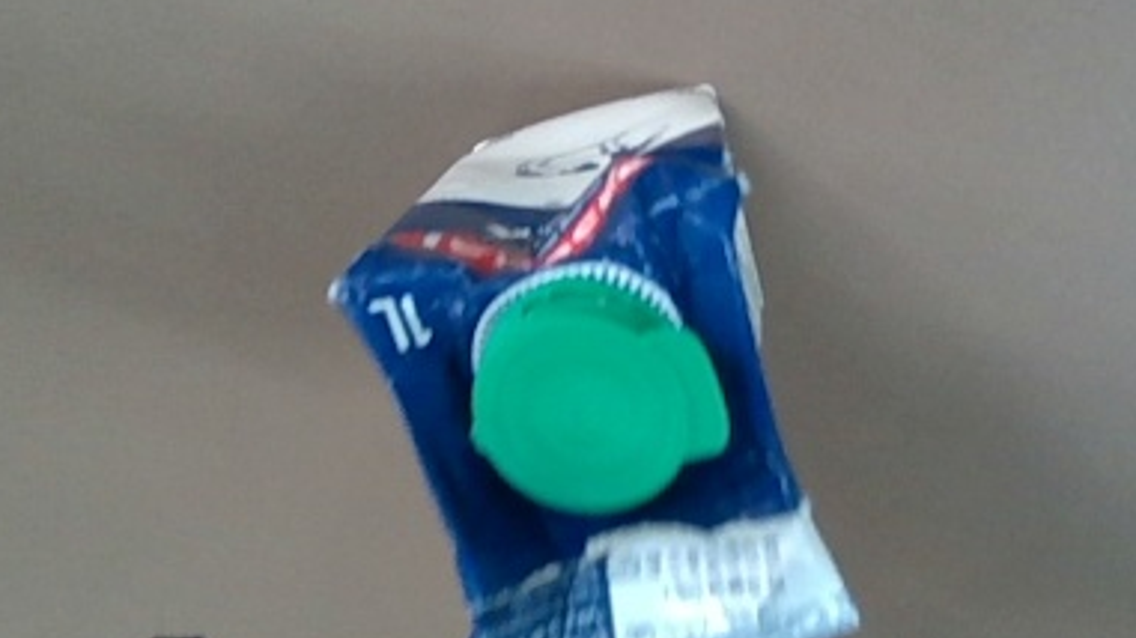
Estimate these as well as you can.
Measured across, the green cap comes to 3.3 cm.
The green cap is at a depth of 16.1 cm.
